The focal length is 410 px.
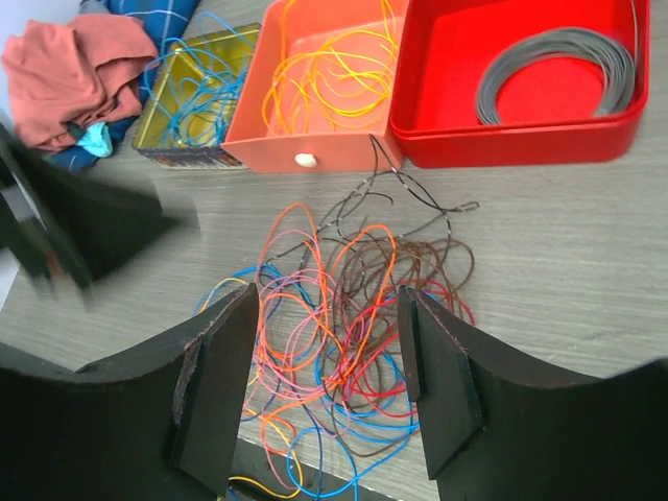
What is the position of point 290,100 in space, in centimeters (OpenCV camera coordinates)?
(-5.5, -18.2, 49.7)

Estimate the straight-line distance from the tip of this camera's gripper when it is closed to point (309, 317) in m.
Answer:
0.245

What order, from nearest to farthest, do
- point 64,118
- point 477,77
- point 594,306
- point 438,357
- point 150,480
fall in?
point 150,480
point 438,357
point 594,306
point 477,77
point 64,118

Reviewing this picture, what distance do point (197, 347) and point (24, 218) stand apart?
0.194m

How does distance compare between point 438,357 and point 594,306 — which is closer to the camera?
point 438,357

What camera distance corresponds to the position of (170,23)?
642mm

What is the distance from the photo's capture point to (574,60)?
1.158 ft

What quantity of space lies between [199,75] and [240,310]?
566 millimetres

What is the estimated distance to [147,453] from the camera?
0.066 meters

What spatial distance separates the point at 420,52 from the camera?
1.342 feet

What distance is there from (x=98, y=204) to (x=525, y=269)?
30.2 cm

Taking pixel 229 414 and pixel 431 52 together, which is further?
pixel 431 52

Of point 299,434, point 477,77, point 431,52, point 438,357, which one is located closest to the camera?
point 438,357

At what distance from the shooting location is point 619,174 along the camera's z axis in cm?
31.2

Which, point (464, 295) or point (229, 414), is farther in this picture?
point (464, 295)

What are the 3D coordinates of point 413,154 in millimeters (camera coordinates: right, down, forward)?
(70, -86, 368)

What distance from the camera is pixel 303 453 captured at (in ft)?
1.165

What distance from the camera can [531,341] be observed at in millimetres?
303

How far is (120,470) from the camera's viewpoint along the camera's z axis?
62 millimetres

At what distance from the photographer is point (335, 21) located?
484mm

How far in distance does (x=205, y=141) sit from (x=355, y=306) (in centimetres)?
32.4

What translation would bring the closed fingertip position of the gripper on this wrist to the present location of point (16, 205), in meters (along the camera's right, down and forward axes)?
(-0.168, -0.042, 0.066)

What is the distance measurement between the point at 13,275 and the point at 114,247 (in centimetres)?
58.4

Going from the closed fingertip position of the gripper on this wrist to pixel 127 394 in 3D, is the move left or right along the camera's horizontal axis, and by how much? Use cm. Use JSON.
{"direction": "left", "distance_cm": 2.7}

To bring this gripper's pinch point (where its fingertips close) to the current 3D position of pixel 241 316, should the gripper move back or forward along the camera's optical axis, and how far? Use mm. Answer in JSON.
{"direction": "back", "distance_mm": 25}

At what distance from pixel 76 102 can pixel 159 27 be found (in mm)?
175

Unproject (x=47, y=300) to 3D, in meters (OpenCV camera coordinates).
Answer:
(-0.427, 0.074, 0.600)
